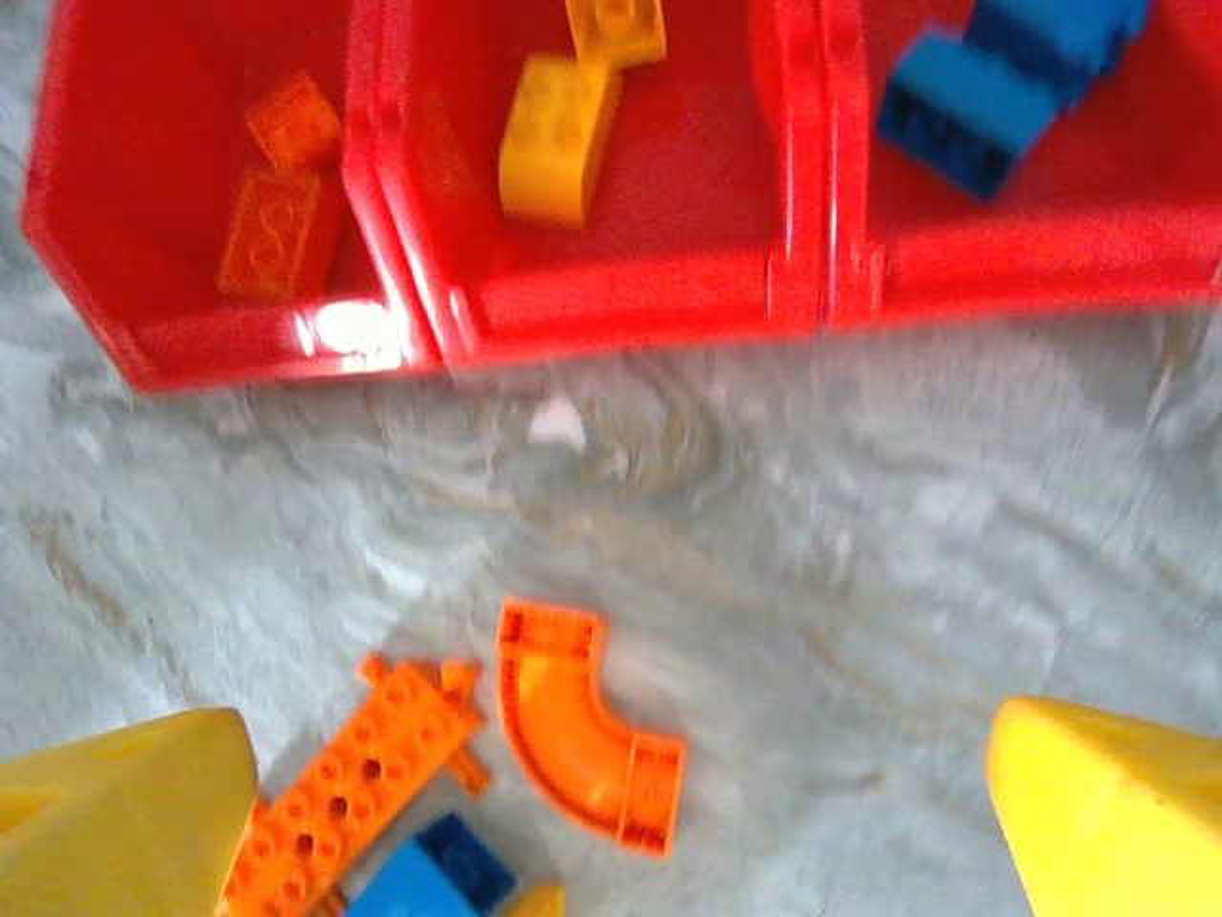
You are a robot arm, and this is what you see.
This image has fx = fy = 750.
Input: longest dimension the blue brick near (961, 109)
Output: About 4.7 cm
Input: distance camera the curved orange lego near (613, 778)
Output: About 22.5 cm
